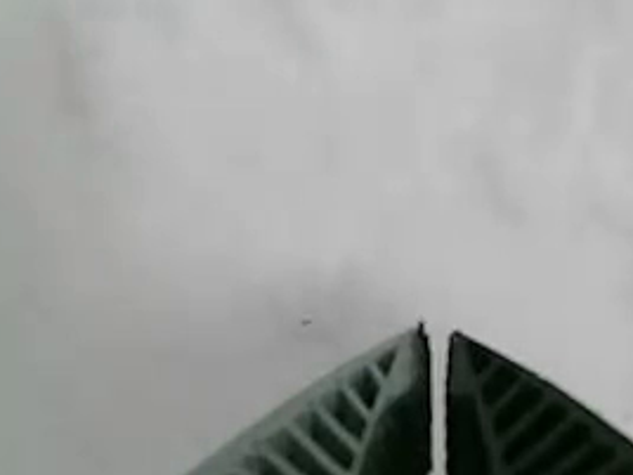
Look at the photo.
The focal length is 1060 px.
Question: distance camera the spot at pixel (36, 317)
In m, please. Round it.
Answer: about 0.16 m

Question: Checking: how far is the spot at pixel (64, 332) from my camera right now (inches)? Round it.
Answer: about 6 in

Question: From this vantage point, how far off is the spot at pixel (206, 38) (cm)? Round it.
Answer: about 16 cm

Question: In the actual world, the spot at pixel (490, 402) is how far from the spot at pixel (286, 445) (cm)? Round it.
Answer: about 2 cm

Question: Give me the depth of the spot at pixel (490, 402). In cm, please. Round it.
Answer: about 11 cm

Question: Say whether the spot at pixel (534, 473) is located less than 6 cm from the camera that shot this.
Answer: no

